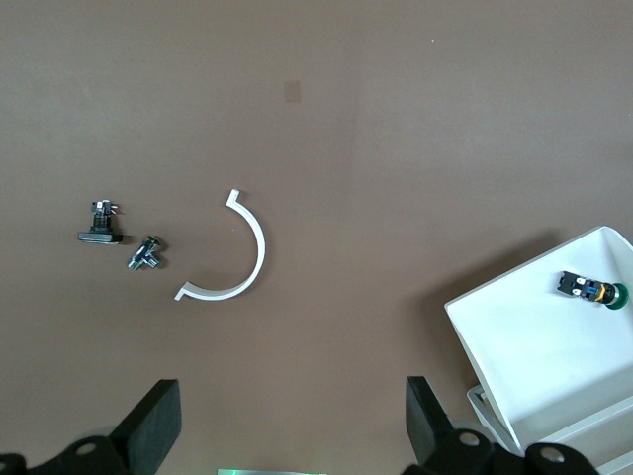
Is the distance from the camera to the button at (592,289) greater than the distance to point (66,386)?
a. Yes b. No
b
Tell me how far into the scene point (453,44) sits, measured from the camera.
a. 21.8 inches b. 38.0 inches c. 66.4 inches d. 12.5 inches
a
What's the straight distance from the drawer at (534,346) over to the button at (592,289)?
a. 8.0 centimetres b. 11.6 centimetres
b
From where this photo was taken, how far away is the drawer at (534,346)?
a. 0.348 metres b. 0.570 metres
b
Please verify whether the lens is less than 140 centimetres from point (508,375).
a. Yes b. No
a
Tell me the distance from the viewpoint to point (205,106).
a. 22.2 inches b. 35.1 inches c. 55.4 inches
a
